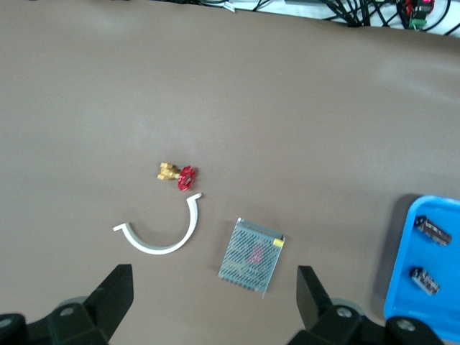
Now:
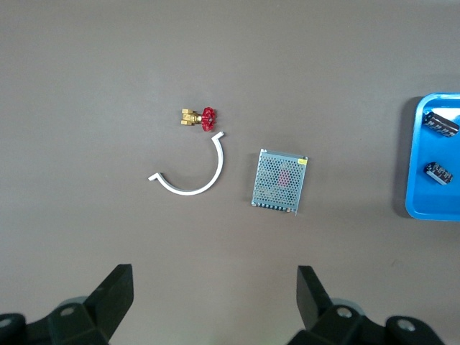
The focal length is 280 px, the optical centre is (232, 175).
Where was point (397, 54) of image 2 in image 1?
[396, 146]
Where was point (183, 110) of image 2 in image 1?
[162, 164]
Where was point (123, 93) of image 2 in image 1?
[105, 133]
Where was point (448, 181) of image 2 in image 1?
[434, 292]
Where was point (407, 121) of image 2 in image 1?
[398, 218]
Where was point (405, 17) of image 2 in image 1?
[410, 110]
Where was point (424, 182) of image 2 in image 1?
[408, 286]
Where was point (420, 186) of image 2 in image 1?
[403, 289]
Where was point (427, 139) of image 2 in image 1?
[416, 241]
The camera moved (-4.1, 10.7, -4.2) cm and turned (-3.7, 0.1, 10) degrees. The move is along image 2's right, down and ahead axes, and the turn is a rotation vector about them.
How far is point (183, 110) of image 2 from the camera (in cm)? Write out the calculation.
Same point in image 1: (162, 164)
Lens distortion: small
With the camera's turn undone = (162, 164) rotated by (3.7, -0.1, -10) degrees = (159, 158)
Parallax in y = 158 - 110 = 48 px
Pixels from centre = 158 - 175 = -17 px
Depth = (focal length * move down - pixels from centre * move ahead) / parallax = (280 * 10.7 - (-17) * (-4.2)) / 48 = (2996 - 71.4) / 48 = 2924.6 / 48 = 60.9 cm
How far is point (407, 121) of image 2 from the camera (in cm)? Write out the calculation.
Same point in image 1: (398, 218)
Lens distortion: small
With the camera's turn undone = (398, 218) rotated by (3.7, -0.1, -10) degrees = (400, 171)
Parallax in y = 171 - 121 = 50 px
Pixels from centre = 171 - 175 = -4 px
Depth = (focal length * move down - pixels from centre * move ahead) / parallax = (280 * 10.7 - (-4) * (-4.2)) / 50 = (2996 - 16.8) / 50 = 2979.2 / 50 = 59.6 cm
